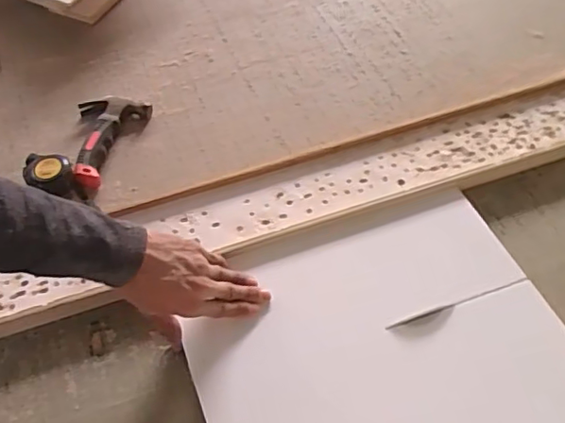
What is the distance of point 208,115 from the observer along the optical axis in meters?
0.83

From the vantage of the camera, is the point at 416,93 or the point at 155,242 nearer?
the point at 155,242

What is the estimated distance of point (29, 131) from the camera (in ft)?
2.57

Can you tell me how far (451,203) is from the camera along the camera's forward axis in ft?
2.40

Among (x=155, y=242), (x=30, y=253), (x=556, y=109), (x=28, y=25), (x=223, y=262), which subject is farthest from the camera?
(x=28, y=25)

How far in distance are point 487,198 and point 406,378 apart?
26.6 centimetres

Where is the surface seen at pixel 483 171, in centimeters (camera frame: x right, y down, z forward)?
(25.4, -5.5, 76.6)

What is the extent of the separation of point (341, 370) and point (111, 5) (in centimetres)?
74.0

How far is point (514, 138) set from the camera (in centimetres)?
79.8

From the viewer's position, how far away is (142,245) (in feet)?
1.76

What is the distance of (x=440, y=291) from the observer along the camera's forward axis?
66.4cm

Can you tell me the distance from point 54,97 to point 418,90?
55.5 cm

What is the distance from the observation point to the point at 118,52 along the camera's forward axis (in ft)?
2.93

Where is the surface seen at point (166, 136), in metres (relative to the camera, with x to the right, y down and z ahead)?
(-0.170, -0.110, 0.803)

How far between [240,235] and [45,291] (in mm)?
237

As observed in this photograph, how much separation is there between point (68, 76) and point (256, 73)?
0.30 m

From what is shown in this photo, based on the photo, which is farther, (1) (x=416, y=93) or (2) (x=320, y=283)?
(1) (x=416, y=93)

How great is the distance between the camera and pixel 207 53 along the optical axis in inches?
35.31

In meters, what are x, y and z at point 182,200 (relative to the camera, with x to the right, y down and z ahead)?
(-0.130, -0.015, 0.716)

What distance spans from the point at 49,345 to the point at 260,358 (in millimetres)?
235

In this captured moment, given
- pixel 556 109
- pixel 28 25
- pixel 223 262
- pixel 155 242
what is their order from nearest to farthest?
1. pixel 155 242
2. pixel 223 262
3. pixel 556 109
4. pixel 28 25

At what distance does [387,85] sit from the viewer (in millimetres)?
873

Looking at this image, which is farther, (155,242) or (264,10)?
(264,10)
